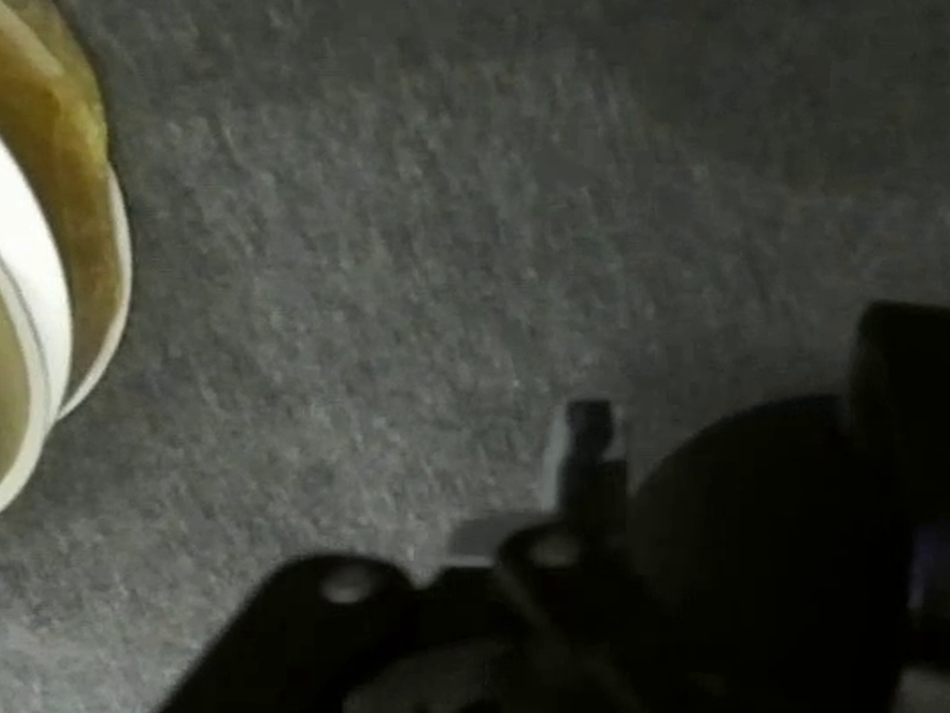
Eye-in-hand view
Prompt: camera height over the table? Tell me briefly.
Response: The camera is at 0.197 meters.

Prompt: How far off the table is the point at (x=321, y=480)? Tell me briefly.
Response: Its height is 0.000 meters.

